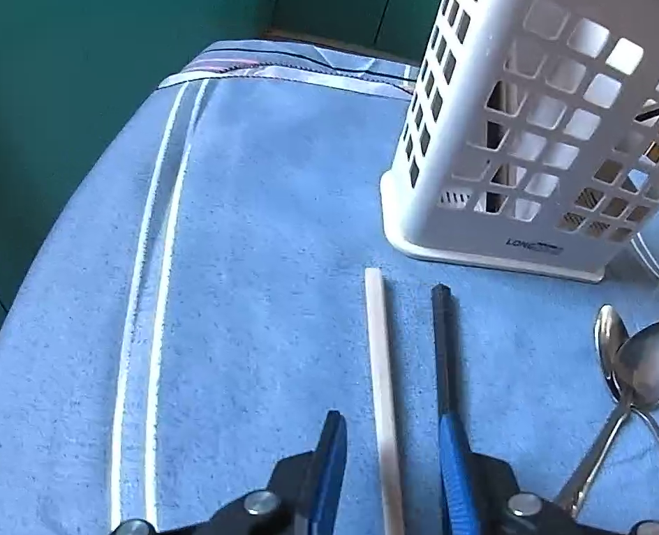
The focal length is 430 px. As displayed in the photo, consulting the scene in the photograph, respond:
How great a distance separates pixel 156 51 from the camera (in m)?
0.802

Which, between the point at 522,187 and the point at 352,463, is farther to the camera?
the point at 522,187

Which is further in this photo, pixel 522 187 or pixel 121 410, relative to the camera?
pixel 522 187

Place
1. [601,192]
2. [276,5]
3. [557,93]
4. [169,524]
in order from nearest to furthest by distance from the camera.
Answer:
[169,524] → [557,93] → [601,192] → [276,5]

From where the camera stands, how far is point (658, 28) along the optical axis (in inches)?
3.90

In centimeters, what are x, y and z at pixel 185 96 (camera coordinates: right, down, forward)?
(-9.8, -11.3, 25.8)

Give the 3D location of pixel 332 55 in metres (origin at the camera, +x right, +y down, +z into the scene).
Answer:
(-0.003, -0.179, 0.332)

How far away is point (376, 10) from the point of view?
4.766ft

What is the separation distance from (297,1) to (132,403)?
68.04 inches

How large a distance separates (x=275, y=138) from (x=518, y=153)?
140 millimetres

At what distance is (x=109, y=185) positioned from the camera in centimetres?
19.9

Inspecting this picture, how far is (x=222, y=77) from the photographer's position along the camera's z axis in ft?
0.921

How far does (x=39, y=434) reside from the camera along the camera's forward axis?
119 millimetres

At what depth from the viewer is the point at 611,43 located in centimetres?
11.0

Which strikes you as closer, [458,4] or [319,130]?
[458,4]

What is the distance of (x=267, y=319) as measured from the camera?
6.55 inches

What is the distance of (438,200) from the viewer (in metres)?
0.178

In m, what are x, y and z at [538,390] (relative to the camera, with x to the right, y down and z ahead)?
(0.090, 0.053, 0.165)

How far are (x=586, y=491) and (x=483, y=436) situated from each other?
0.176 feet

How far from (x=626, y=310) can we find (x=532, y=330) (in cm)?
8.1

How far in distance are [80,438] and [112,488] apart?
0.021 meters

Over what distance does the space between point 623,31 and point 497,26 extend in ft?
0.149

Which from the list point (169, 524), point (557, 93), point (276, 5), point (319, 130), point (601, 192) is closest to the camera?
point (169, 524)
